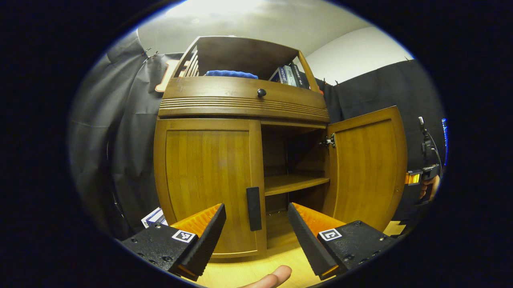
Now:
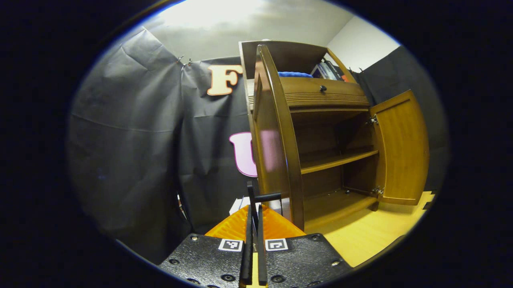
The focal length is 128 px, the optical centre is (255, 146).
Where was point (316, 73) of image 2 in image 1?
[275, 77]
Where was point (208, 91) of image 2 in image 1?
[156, 86]
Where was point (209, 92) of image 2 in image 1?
[157, 88]
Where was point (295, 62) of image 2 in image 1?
[257, 63]
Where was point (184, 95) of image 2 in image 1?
[133, 89]
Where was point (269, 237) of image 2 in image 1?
on the gripper
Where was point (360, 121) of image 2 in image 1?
[314, 139]
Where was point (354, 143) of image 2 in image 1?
[302, 163]
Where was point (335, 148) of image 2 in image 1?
[280, 165]
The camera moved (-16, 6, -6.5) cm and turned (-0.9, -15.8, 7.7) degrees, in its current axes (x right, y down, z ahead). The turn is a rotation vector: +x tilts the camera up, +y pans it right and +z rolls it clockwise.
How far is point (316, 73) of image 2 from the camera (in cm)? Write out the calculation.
Same point in image 1: (275, 77)
Lens distortion: too large to triangulate
Depth by eye ≈ 59.5 cm
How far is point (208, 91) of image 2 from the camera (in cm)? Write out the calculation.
Same point in image 1: (156, 86)
Lens distortion: too large to triangulate
Depth by eye ≈ 69.3 cm
